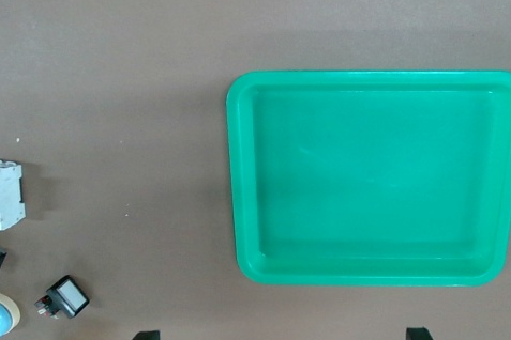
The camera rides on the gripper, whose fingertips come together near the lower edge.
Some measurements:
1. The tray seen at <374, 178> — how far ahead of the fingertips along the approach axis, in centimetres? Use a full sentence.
Along where the gripper points, the separation between its tips and the tray seen at <374, 178> is 34.4 cm.
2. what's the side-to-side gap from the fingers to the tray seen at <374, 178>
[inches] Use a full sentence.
With respect to the gripper tips, the lateral displacement of the tray seen at <374, 178> is 3.6 in right.
